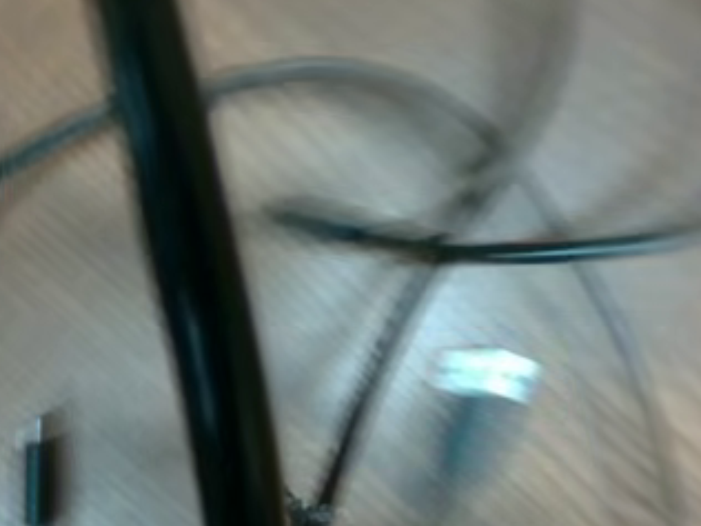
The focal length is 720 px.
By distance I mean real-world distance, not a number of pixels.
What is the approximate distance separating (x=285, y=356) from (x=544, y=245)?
0.088m

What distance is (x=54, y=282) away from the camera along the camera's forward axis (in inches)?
8.30

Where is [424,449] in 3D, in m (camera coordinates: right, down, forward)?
(0.022, 0.058, 0.223)

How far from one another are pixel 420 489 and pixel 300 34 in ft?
0.476

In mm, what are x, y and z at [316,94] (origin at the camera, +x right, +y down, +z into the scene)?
(-11, -52, 225)

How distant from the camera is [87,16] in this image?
21.7 cm

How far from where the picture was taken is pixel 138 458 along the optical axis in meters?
0.211

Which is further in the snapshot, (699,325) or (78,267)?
(699,325)

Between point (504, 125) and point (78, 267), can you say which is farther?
point (504, 125)

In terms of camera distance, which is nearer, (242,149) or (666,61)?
(242,149)

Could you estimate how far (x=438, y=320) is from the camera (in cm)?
22.6

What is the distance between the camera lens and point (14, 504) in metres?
0.205

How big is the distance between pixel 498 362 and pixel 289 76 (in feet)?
0.359

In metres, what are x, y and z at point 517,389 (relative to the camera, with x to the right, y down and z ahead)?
(0.052, 0.040, 0.228)

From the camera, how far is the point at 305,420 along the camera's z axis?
218 millimetres

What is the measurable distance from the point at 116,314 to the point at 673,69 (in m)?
0.191

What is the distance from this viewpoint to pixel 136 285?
21.4 centimetres

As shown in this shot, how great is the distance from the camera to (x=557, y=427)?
22.9 cm

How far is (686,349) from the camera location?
236 mm

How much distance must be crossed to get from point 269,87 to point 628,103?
114 millimetres

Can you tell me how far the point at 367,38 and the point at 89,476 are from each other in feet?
0.521
